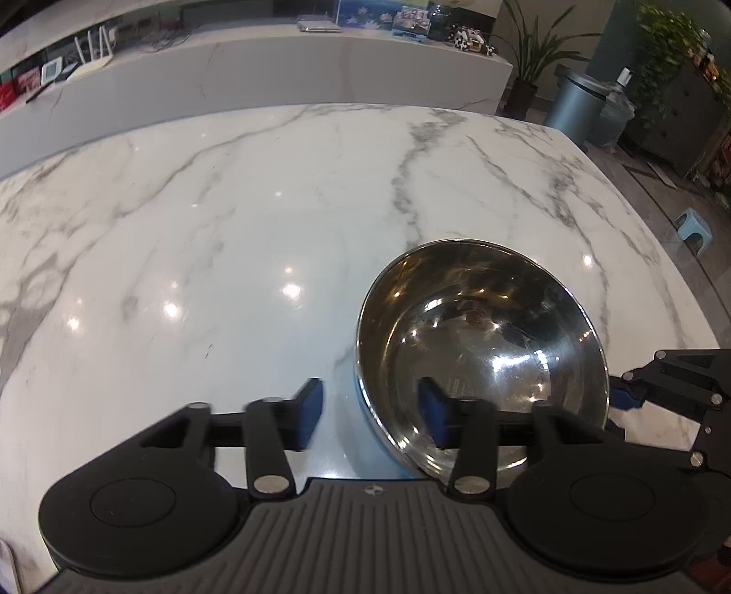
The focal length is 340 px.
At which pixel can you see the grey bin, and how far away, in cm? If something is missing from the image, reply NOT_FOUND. (573, 103), 125.1 cm
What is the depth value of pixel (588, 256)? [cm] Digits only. 30.6
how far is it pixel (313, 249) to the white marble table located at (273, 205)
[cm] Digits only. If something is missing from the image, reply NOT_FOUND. 5.9
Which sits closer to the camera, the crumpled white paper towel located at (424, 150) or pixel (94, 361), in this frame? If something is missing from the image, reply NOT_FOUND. NOT_FOUND
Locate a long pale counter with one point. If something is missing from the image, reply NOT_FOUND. (273, 68)
